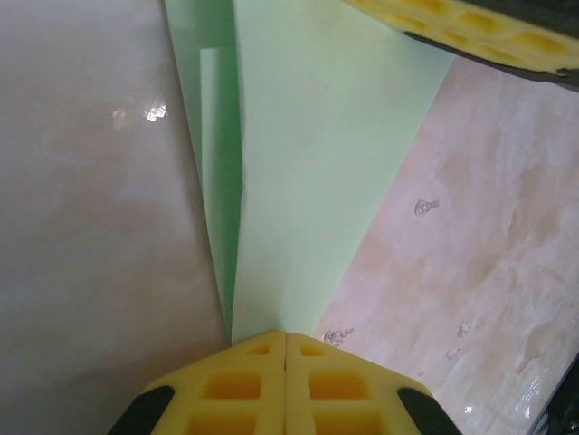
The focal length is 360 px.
In terms of depth, which comes first from the camera: the point at column 74, row 279 or the point at column 502, row 164? Answer: The point at column 74, row 279
In terms of depth, which comes first from the camera: the point at column 426, row 31 or the marbled table at column 488, row 236? Answer: The point at column 426, row 31
In terms of depth, which comes first from the camera: the point at column 275, row 238 or the point at column 552, row 239? Answer: The point at column 275, row 238
What's the depth of the point at column 331, row 115 in this frame? No need to be exact. Answer: 0.09 metres
What depth would a depth sensor at the camera report for the point at column 357, row 261? No need to be exact. Answer: 0.11 metres
